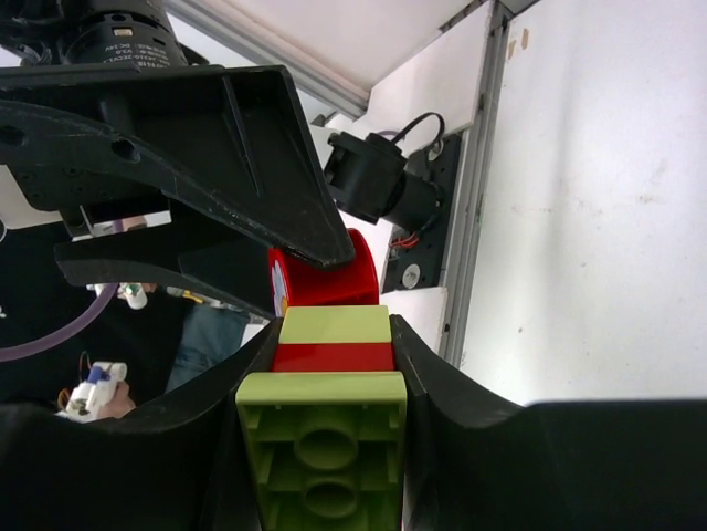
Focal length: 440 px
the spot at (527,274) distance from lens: 0.391 meters
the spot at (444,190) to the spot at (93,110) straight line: 0.418 meters
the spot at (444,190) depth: 0.514 meters
